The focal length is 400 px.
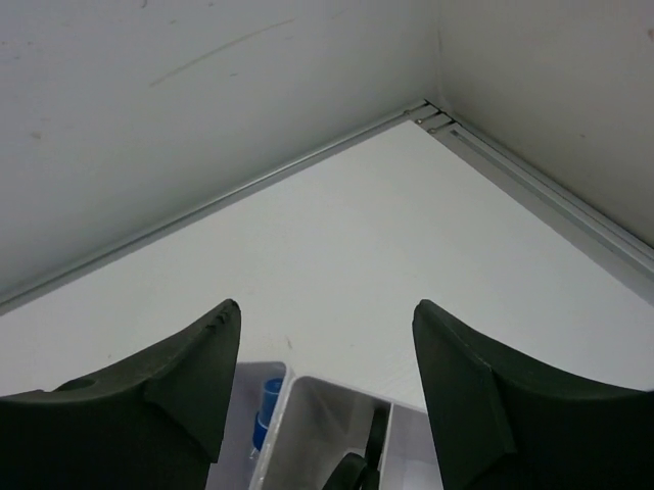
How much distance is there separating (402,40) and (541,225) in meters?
0.308

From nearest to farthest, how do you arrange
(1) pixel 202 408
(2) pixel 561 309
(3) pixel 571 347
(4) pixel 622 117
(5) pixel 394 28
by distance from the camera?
(1) pixel 202 408, (3) pixel 571 347, (2) pixel 561 309, (4) pixel 622 117, (5) pixel 394 28

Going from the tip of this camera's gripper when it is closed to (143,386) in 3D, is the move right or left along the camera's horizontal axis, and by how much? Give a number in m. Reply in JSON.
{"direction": "left", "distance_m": 0.033}

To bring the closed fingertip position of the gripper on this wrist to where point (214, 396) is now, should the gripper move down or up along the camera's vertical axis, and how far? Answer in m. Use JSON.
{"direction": "down", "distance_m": 0.019}

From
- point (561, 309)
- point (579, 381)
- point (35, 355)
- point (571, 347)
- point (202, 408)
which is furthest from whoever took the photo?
point (35, 355)

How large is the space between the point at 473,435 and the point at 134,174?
50.1 cm

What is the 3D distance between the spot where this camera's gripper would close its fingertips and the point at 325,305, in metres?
0.231

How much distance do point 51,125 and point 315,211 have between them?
0.293 meters

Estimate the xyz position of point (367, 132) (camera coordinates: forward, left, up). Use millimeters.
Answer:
(559, -49, 161)

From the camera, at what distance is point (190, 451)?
0.095 meters

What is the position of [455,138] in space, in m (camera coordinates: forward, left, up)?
(0.519, -0.160, 0.142)

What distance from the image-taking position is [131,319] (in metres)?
0.414

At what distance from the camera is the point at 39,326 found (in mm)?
432

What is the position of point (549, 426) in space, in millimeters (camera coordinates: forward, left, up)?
(58, -32, -26)

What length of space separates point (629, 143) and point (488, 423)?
0.406 m

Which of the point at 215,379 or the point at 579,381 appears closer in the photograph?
the point at 579,381

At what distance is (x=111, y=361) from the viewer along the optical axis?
1.261 ft

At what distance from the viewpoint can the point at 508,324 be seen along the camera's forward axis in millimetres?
332

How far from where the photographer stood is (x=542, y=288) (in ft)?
1.135

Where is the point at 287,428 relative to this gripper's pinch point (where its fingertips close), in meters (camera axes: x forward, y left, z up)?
(0.040, 0.019, -0.062)

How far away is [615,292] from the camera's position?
331 mm

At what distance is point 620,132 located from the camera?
376mm

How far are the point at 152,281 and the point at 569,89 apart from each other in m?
0.482

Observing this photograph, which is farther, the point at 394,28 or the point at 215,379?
the point at 394,28

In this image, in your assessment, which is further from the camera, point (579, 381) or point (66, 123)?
point (66, 123)

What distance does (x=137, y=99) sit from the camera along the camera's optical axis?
438mm

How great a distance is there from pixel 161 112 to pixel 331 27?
224 mm
